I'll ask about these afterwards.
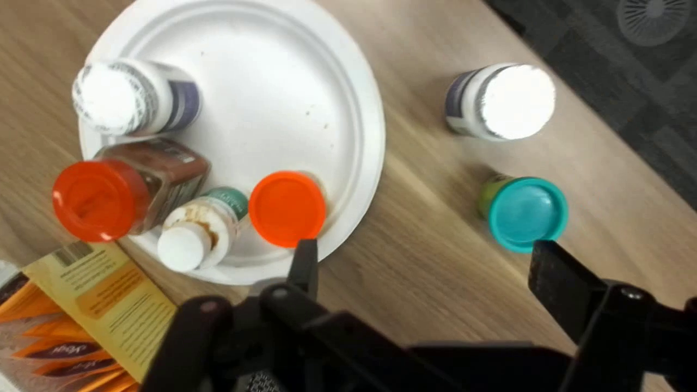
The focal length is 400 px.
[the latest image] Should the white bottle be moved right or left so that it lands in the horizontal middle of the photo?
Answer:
right
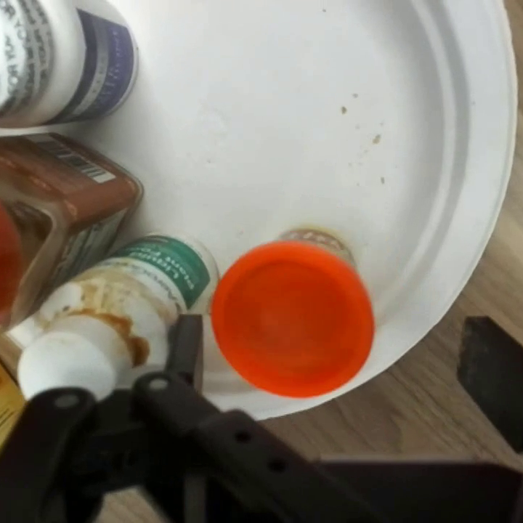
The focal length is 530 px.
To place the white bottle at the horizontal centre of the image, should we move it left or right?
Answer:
right
